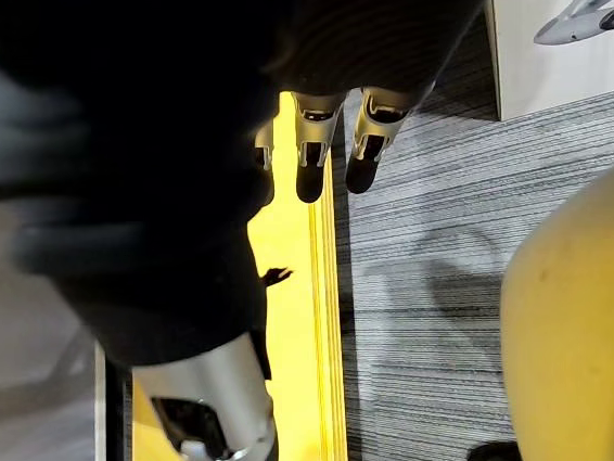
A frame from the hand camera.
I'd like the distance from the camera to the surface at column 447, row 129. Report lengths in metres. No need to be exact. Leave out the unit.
0.58

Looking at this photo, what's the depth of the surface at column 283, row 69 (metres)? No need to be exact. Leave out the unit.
0.06

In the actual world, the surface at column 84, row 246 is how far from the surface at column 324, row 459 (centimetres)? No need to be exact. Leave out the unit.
50

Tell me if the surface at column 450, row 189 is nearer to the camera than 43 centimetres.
No

